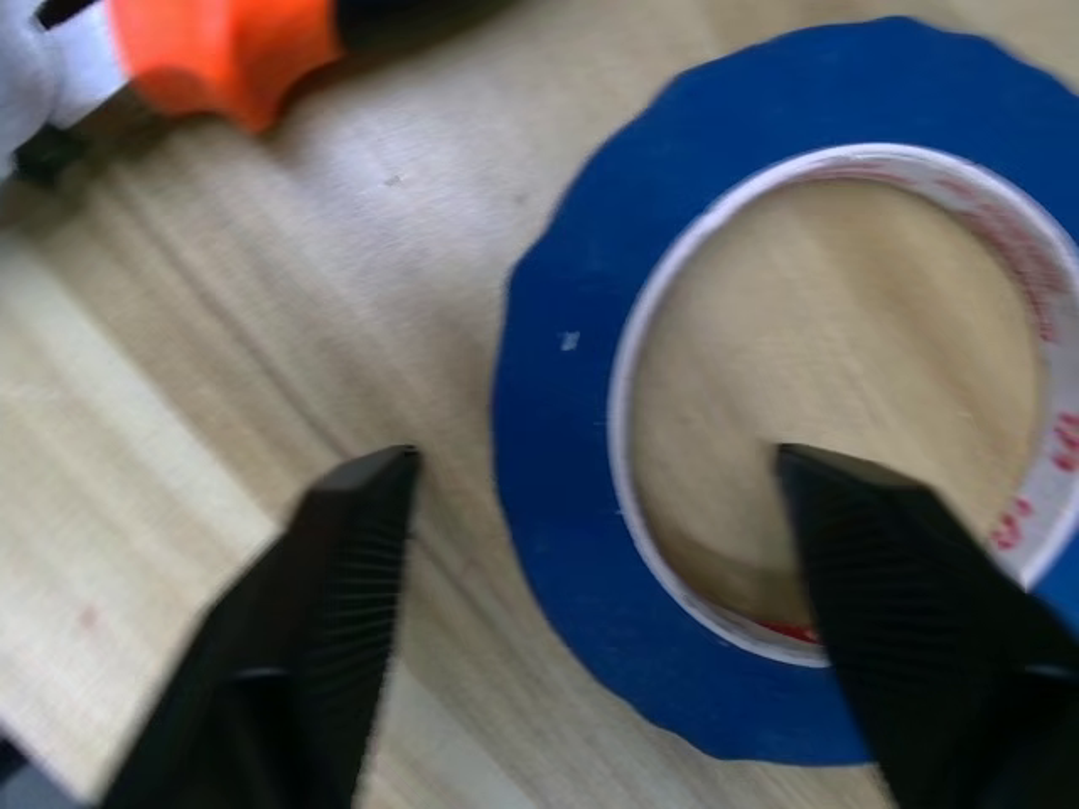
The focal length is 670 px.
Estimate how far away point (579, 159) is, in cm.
10.3
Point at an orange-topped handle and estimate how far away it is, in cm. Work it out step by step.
Pixel: (226, 58)
Edges: (123, 65), (322, 65)
Apparent span = 322 - 123 = 199 px
True span ≈ 2.5 cm
Depth = focal length × true span / apparent span = 670 × 2.5 / 199 = 8.4 cm
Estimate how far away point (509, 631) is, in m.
0.11
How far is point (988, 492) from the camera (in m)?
0.12
